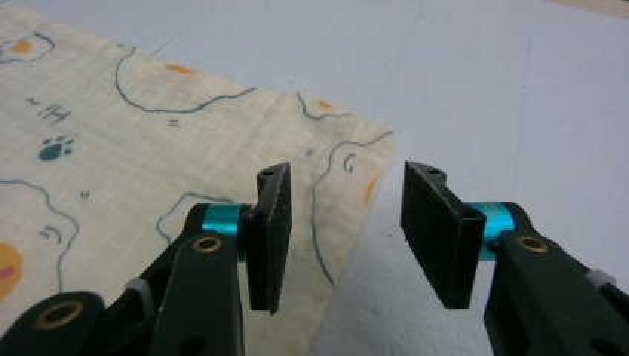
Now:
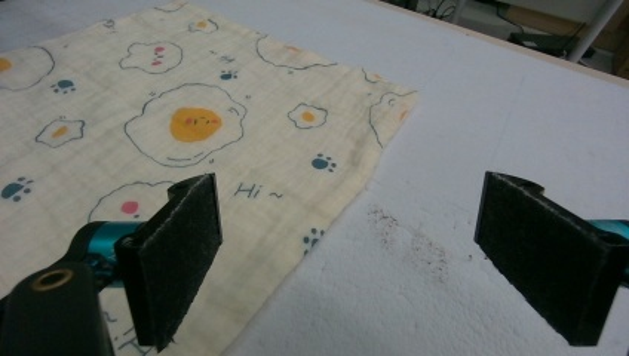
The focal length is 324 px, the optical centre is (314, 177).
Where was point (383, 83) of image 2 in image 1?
[335, 118]
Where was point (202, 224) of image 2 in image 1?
on the gripper
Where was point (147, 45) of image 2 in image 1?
out of view
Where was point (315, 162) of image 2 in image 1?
hidden
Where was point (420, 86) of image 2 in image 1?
[394, 113]
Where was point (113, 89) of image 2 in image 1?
out of view
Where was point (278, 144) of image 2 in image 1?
hidden
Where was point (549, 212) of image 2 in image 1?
on the gripper
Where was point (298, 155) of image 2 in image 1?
hidden
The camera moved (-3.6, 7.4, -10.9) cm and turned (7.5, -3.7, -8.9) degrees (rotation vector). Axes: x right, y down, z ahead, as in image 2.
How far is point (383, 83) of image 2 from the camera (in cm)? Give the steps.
Same point in image 1: (335, 118)
Lens distortion: small
Corrected for the turn = (335, 118) rotated by (-7.5, 3.7, 8.9) degrees = (361, 166)
Parallax in y = 166 - 83 = 83 px
Pixels from centre = 166 - 177 = -11 px
Depth = (focal length * move down - pixels from centre * move ahead) / parallax = (324 * 7.4 - (-11) * (-10.9)) / 83 = (2397.6 - 119.9) / 83 = 2277.7 / 83 = 27.4 cm
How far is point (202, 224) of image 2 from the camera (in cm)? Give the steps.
Same point in image 1: it moves with the camera, so can't triangulate
Depth ~ 9.1 cm
